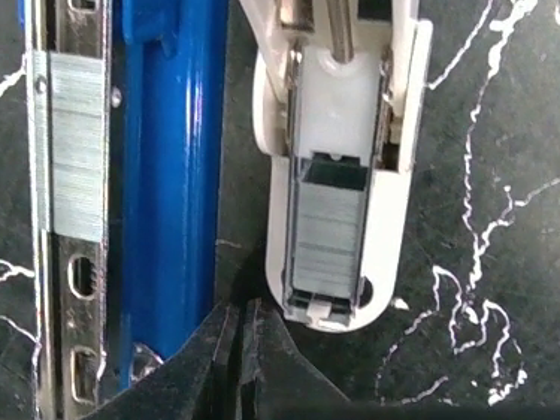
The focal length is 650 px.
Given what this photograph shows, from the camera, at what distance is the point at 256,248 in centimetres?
14.7

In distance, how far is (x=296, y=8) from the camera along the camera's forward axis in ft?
0.30

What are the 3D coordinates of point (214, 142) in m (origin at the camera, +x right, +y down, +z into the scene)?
(-0.014, -0.014, 0.137)

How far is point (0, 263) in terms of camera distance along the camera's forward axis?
0.547 ft

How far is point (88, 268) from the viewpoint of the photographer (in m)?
0.12

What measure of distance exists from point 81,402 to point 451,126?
0.307ft

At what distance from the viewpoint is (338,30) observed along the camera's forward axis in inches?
3.73

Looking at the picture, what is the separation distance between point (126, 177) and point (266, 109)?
3.1 centimetres

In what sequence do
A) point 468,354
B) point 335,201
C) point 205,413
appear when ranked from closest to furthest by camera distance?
point 205,413 < point 335,201 < point 468,354

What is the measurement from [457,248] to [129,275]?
6.8 centimetres

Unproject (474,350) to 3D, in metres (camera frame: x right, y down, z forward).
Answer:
(0.043, 0.031, 0.142)

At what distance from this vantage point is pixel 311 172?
0.12 meters

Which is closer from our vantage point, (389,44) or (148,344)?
(389,44)

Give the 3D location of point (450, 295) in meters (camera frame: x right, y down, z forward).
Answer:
(0.037, 0.018, 0.139)

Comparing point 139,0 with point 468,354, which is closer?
point 139,0

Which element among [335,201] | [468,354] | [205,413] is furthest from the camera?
[468,354]

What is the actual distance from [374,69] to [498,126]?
0.121 feet

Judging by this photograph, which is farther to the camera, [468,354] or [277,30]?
[468,354]

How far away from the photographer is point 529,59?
0.12m

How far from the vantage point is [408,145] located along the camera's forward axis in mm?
110

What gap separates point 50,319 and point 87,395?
0.064 feet

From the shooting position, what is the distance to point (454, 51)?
0.12 metres

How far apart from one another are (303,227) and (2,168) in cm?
7.9
